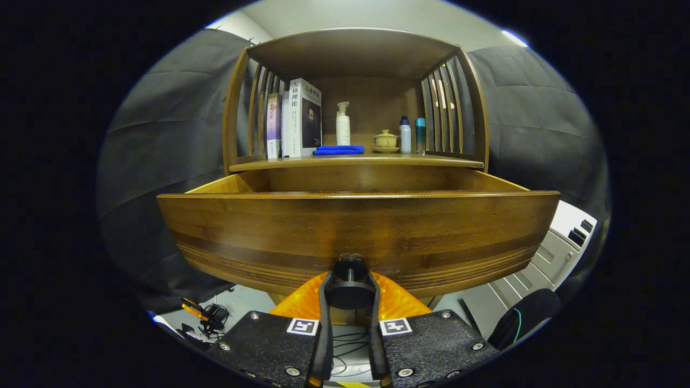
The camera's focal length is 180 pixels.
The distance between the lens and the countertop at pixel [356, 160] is 11.5in.
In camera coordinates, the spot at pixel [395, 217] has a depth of 5.1in.
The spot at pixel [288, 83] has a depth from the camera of 20.1in.
